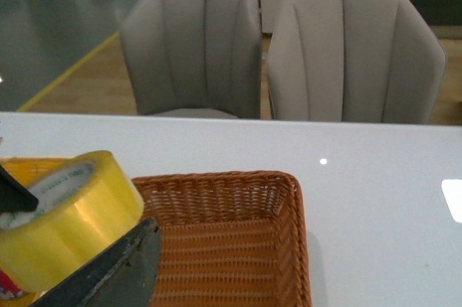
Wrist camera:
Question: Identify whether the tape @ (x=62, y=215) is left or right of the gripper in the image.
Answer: Left, as far as I can tell.

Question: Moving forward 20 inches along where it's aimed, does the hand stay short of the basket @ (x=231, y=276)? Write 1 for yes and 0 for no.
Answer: 0

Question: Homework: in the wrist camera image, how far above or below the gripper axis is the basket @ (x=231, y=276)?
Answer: 12.1 inches down in the tool frame.

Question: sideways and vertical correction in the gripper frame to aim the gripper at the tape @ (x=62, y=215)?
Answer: Go 6.0 inches left and 3.8 inches down.

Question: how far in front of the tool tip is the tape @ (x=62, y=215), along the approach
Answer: Around 4.6 inches to go.

